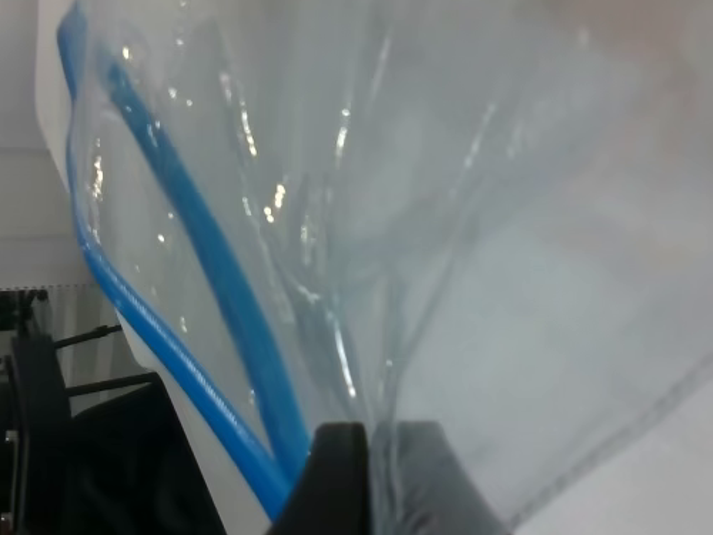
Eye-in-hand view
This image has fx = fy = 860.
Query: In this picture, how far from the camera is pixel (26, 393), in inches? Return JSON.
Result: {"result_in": 24.3}
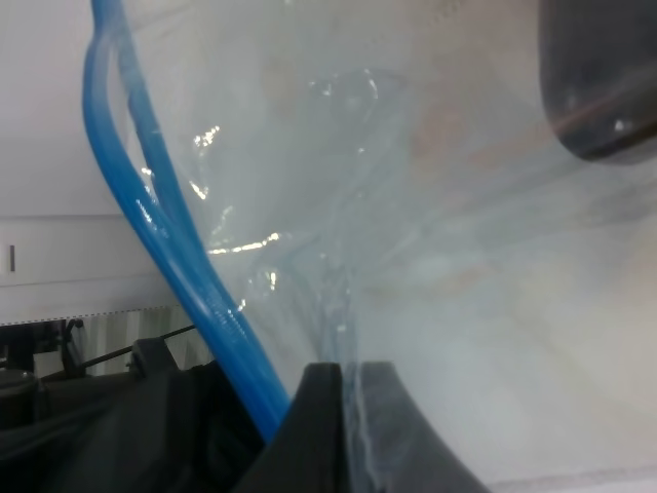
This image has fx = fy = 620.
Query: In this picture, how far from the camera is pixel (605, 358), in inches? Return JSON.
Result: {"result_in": 9.5}
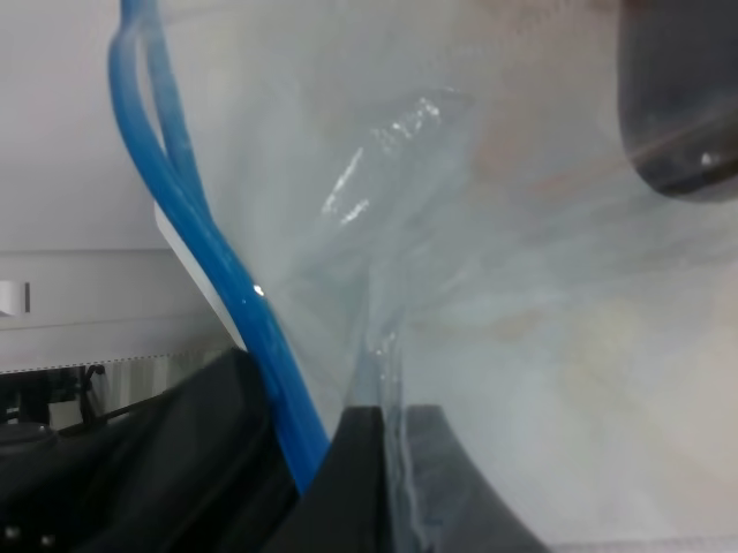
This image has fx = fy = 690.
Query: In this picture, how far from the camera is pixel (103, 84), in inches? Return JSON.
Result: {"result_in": 34.0}
